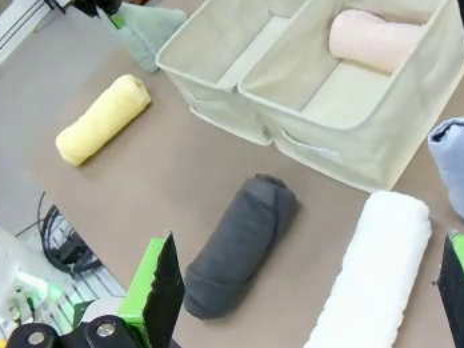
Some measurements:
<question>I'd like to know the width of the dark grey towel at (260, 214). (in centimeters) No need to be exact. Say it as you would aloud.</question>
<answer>eight centimetres</answer>
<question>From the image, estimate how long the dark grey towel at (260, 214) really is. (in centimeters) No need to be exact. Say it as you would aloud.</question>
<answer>twenty-one centimetres</answer>
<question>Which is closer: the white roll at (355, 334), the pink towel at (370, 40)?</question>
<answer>the white roll</answer>
